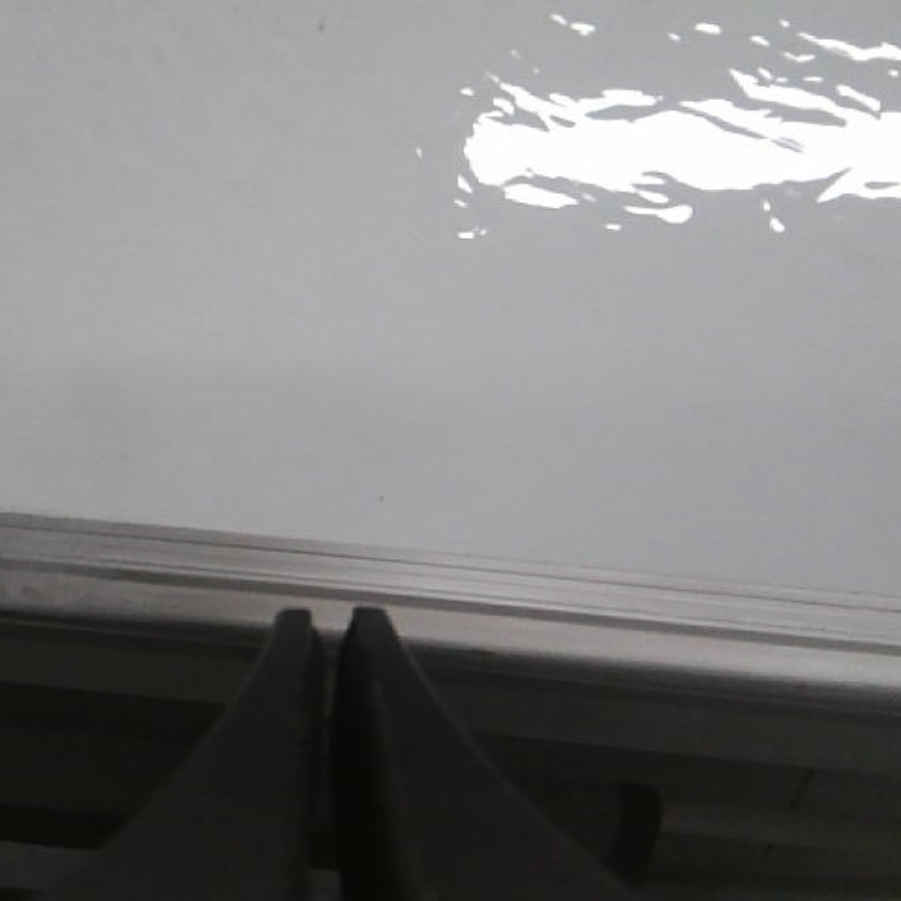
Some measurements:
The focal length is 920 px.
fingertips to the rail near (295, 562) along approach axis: 3 inches
